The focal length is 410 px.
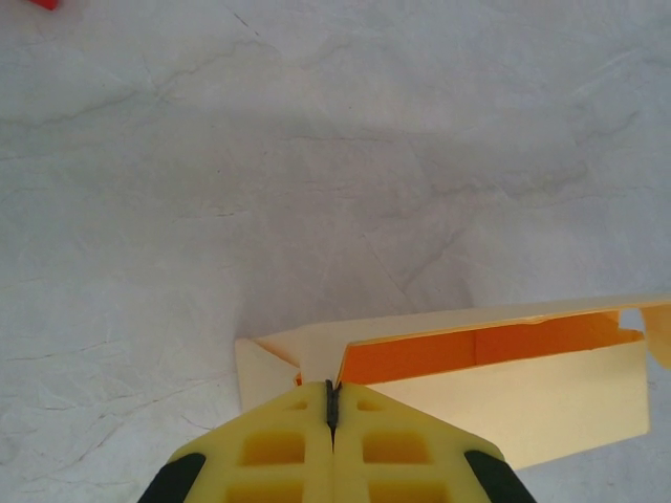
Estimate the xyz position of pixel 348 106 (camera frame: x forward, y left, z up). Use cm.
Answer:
(25.4, -1.2, 9.0)

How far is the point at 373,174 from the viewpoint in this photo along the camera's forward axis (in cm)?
25.3

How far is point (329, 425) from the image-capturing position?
0.070 meters

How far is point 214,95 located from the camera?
0.734 feet

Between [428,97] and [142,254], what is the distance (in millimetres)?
206

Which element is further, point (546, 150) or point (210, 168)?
point (546, 150)

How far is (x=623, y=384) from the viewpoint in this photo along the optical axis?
15.7cm

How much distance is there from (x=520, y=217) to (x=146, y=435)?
269 mm

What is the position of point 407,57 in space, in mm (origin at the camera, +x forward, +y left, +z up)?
(276, -52, 132)

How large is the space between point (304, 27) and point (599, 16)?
0.941 ft

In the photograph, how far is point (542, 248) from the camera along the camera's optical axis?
0.297 m

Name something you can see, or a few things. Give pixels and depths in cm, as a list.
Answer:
- box (524,405): 14.1 cm

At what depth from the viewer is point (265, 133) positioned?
0.232m

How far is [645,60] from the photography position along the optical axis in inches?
14.85

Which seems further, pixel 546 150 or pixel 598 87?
pixel 598 87

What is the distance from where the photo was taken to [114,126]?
0.666ft

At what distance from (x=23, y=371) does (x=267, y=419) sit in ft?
0.527

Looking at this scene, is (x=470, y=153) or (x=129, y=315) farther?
(x=470, y=153)
